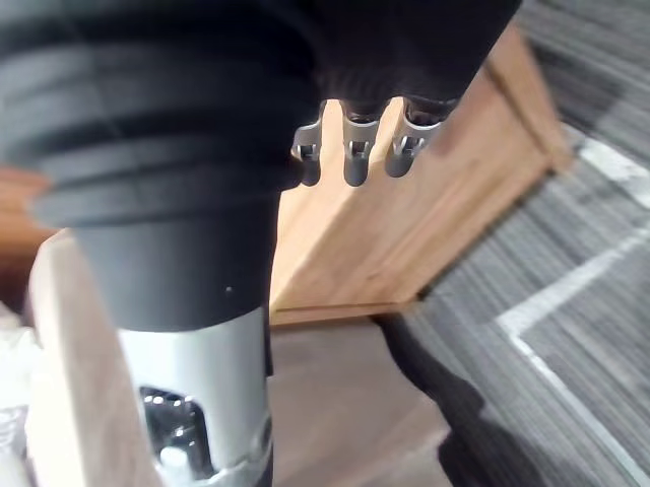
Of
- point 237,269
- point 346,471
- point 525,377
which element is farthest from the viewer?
point 525,377

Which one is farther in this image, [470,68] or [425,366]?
[425,366]

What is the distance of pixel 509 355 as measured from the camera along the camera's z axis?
1.834 ft

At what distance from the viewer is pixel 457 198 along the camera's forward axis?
43.1 centimetres

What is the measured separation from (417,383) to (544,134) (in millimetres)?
518

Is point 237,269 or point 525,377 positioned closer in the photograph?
point 237,269

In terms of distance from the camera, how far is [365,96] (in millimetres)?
81

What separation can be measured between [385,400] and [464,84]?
0.58m

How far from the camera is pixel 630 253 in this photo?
1.522 ft

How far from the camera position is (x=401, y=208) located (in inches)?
14.97

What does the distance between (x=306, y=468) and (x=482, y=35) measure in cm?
47.6

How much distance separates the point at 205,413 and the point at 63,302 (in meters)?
0.53

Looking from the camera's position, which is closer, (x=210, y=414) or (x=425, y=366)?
(x=210, y=414)

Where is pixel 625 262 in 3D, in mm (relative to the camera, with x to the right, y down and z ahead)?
(476, 13, 467)

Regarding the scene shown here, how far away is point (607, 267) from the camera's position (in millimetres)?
481

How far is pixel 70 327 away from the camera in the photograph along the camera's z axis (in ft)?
1.42

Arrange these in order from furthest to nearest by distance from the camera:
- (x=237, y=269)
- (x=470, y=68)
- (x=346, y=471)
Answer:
(x=346, y=471) → (x=470, y=68) → (x=237, y=269)

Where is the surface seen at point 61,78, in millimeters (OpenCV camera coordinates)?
(-34, -24, 40)

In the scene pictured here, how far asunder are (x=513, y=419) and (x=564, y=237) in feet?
1.09

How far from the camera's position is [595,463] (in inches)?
18.22

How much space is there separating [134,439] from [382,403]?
39.5cm

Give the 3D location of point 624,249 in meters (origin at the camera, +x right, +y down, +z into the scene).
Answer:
(0.477, -0.008, 0.470)

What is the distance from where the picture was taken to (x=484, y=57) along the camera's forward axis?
0.260ft
